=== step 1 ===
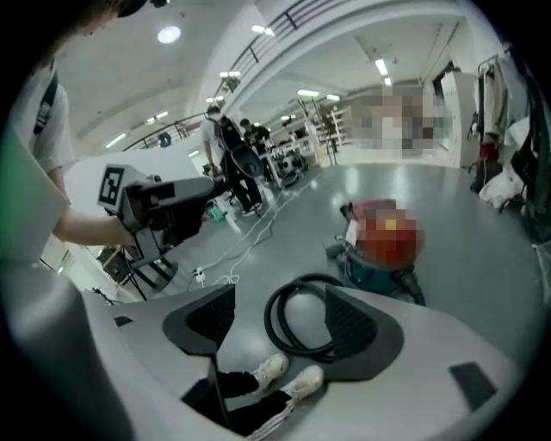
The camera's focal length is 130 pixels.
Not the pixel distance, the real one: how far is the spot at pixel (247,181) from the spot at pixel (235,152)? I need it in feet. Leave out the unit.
1.7
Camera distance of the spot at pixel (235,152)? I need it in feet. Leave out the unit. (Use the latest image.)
4.9
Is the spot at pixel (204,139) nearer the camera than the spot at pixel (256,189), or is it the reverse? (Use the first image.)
spot at pixel (204,139)
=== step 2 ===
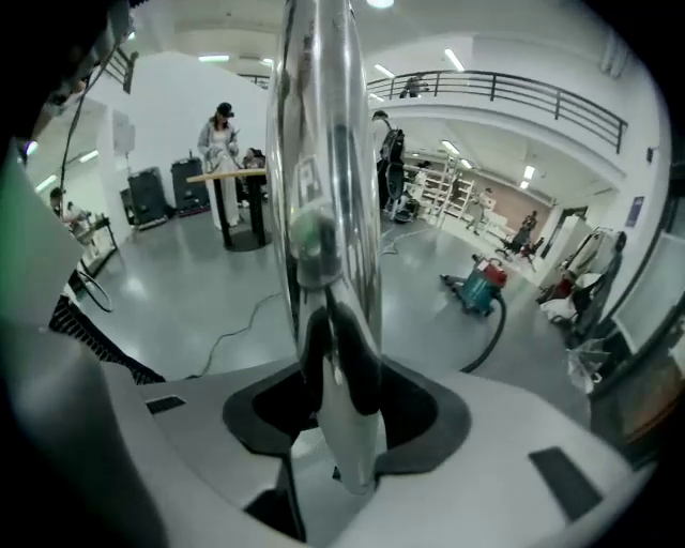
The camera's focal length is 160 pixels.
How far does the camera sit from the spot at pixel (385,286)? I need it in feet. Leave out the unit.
4.6
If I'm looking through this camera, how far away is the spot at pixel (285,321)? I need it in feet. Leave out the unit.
3.2
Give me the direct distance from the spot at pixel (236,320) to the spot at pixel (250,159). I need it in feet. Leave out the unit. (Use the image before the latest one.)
5.8
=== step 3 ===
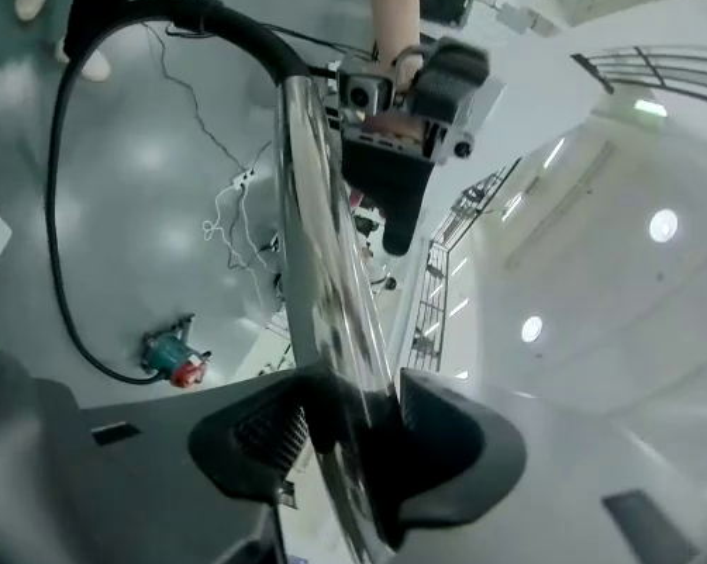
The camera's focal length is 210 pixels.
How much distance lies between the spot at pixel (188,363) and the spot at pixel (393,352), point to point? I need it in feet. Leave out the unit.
12.4
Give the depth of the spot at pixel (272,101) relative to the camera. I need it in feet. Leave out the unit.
4.4
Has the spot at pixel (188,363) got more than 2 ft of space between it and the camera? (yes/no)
yes
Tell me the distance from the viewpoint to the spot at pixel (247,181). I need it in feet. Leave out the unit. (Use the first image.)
6.4
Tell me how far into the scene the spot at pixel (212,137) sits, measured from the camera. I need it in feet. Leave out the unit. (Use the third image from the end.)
4.7
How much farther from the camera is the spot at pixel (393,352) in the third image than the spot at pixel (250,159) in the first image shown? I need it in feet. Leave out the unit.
8.9
